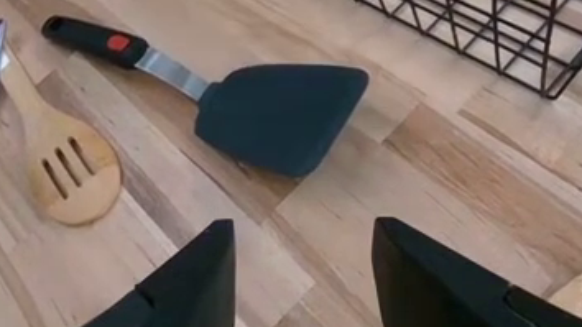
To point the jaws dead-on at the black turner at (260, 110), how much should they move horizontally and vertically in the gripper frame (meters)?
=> left 0.013 m; down 0.042 m
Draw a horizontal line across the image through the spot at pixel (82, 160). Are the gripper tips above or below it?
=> below
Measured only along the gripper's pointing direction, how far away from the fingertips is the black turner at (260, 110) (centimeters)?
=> 22.7 cm
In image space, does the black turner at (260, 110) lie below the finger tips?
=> no
